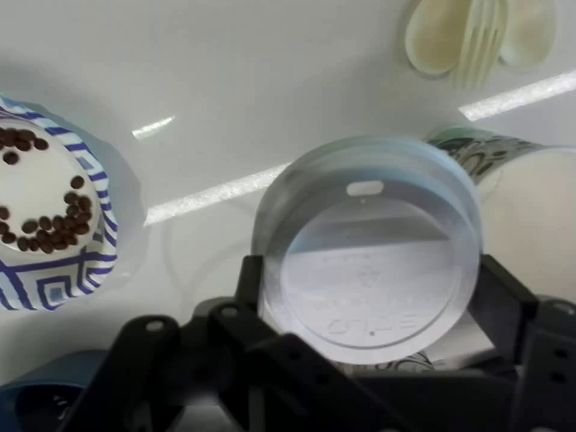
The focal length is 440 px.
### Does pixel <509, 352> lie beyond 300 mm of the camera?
No.

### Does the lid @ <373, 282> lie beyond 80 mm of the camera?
Yes.

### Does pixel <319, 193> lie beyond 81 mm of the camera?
Yes.

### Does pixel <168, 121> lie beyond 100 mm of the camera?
Yes.

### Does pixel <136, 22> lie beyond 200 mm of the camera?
Yes.

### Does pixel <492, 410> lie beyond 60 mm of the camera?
Yes.

